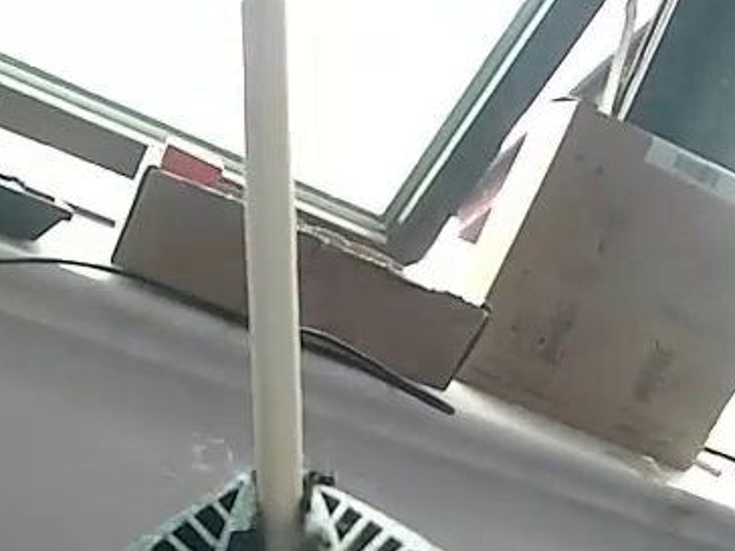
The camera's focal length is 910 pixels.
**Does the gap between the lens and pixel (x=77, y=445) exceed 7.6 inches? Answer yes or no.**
Yes.

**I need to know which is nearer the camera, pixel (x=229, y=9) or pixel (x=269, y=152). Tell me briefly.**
The closer one is pixel (x=269, y=152).

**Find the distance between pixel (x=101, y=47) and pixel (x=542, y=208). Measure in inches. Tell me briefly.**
Best guess: 16.1 inches.

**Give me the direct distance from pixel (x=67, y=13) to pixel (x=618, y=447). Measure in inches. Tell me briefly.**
Estimated: 21.0 inches.

